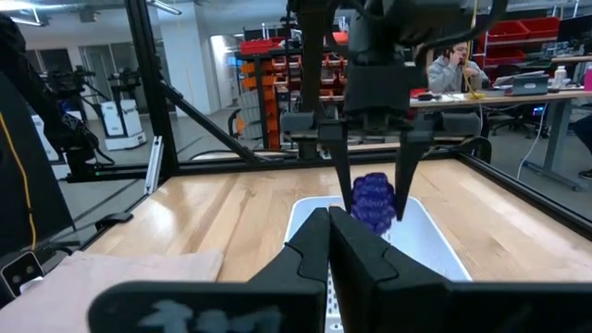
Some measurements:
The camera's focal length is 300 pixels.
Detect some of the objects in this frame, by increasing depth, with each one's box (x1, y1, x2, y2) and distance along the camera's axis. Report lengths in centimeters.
- beige cloth: [0, 252, 223, 333], 34.6 cm
- white bottle: [552, 66, 567, 89], 233.1 cm
- orange storage bin: [261, 60, 274, 72], 261.7 cm
- red storage bin: [240, 37, 283, 55], 263.4 cm
- orange storage bin: [240, 62, 254, 74], 273.8 cm
- orange storage bin: [242, 78, 256, 89], 278.1 cm
- red storage bin: [520, 17, 561, 39], 362.1 cm
- red storage bin: [479, 20, 529, 46], 371.8 cm
- red storage bin: [474, 48, 526, 68], 377.4 cm

